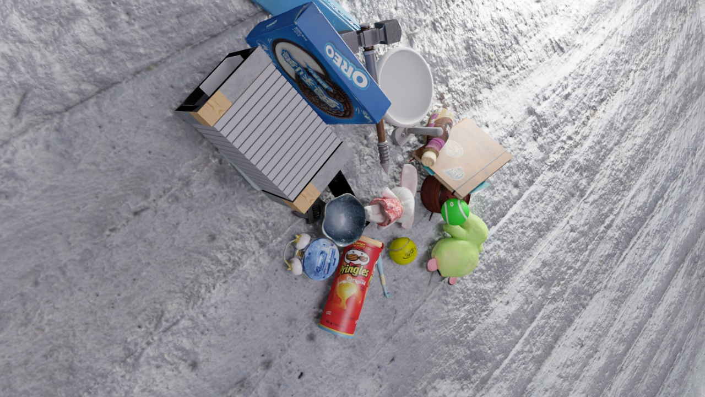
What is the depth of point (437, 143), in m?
1.177
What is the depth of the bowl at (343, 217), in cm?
105.7
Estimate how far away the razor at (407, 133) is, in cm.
116.9
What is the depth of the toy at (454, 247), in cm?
130.4
